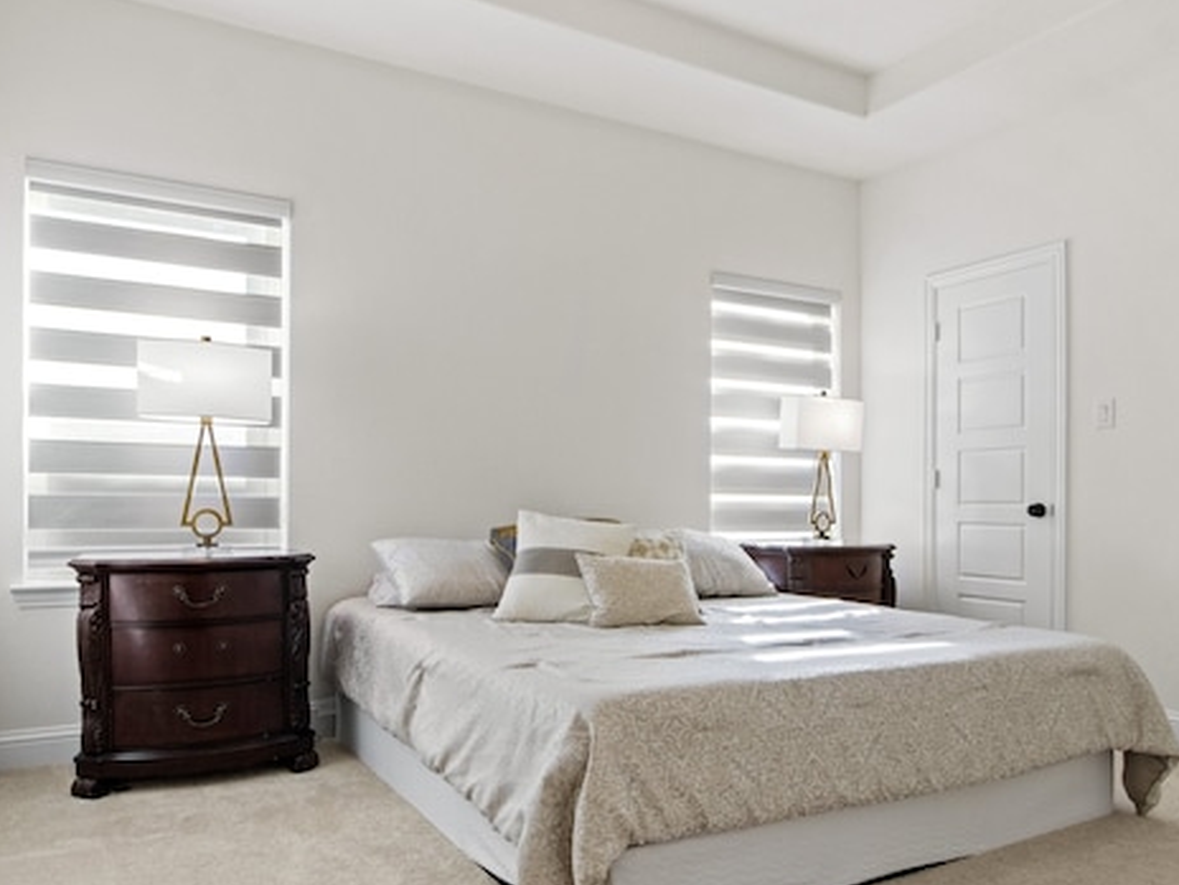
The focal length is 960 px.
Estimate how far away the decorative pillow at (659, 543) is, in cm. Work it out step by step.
Opposite edges: (630, 544), (683, 546)
Actual size ≈ 19.7 cm
Size in the image = sqrt((683 - 630)^2 + (546 - 544)^2) = 53 px
Depth = focal length * actual size / size in the image = 960 * 19.7 / 53 = 356.8 cm
